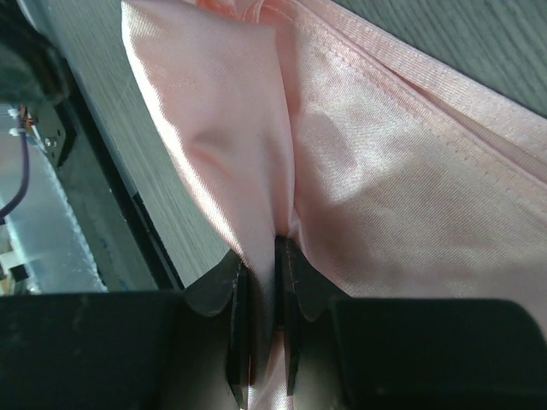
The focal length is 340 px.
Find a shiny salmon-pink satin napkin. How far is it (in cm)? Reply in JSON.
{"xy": [308, 128], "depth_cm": 13.0}
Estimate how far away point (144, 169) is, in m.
0.229
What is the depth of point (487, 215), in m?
0.097
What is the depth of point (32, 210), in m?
0.472
